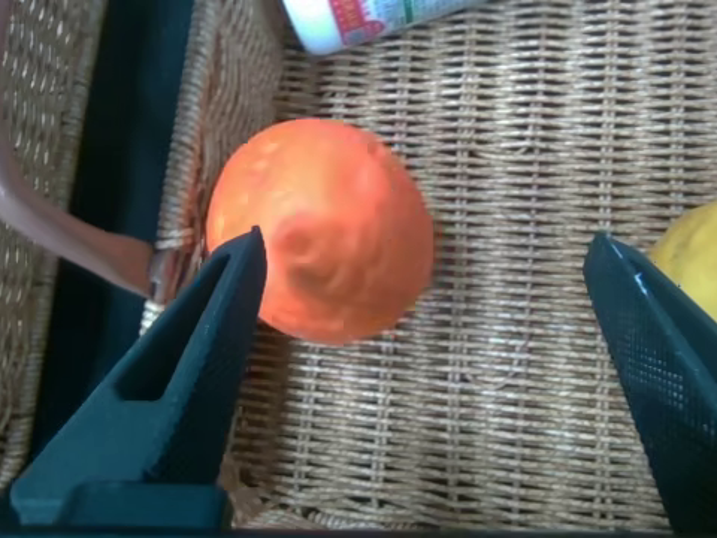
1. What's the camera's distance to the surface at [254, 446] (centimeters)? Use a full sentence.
Seen from the camera, the surface at [254, 446] lies at a depth of 20.5 cm.
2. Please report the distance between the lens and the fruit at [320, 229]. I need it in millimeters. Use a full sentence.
From the lens, the fruit at [320, 229] is about 139 mm away.
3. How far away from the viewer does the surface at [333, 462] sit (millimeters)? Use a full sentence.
The surface at [333, 462] lies at roughly 199 mm from the camera.
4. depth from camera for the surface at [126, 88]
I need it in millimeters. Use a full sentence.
Measured from the camera, the surface at [126, 88] is 248 mm away.
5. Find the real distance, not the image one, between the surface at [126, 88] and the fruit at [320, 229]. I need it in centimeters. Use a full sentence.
The estimated distance from the fruit at [320, 229] to the surface at [126, 88] is 17.0 cm.
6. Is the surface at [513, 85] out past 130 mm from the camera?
Yes.
